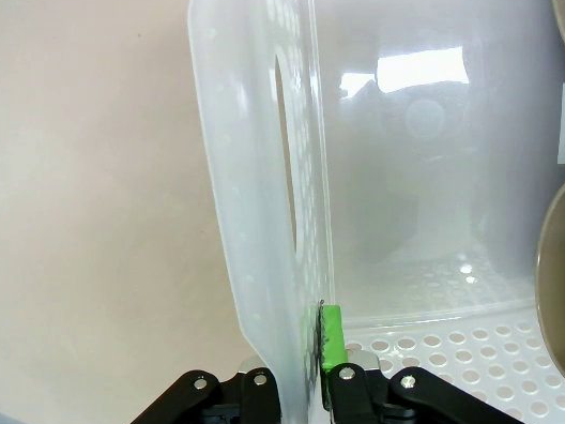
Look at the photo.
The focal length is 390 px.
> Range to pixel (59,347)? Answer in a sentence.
Seen from the camera, pixel (59,347) lies at a depth of 24.3 cm.
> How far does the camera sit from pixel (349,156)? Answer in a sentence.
Pixel (349,156) lies at roughly 16.9 cm from the camera.
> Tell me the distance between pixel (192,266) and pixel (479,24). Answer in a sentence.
Pixel (192,266) and pixel (479,24) are 17.8 cm apart.
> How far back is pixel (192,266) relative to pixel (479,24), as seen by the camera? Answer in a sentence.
The range offset of pixel (192,266) beyond pixel (479,24) is 5.6 cm.
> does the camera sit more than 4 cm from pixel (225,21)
yes
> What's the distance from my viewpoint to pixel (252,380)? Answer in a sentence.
Judging by eye, pixel (252,380) is 9.8 cm from the camera.
